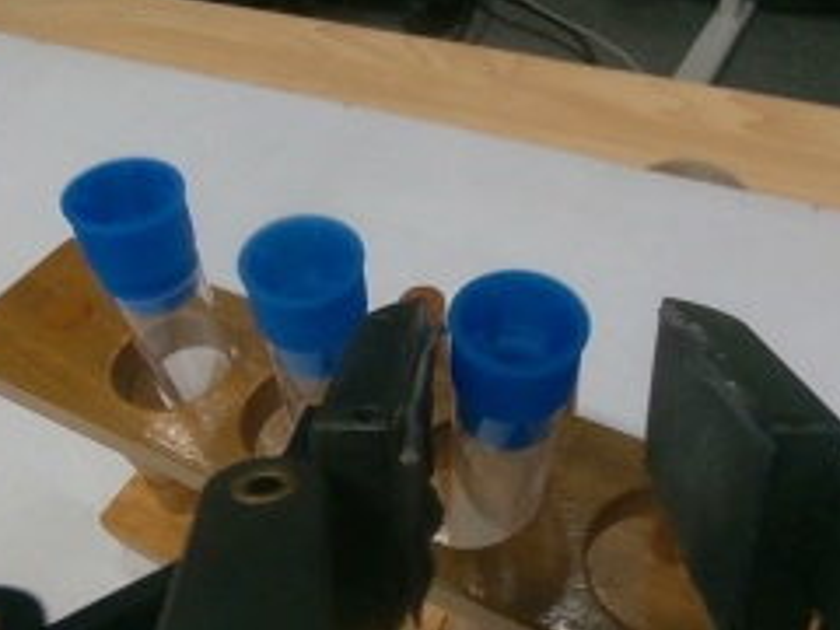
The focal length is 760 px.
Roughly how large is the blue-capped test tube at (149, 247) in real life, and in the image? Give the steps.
Actual size ≈ 4.0 cm
Opposite edges: (106, 161), (215, 380)
Size in the image = √((215 - 106)² + (380 - 161)²) = 245 px
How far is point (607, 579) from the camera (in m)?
0.11
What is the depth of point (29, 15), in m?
0.48
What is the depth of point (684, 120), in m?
0.35
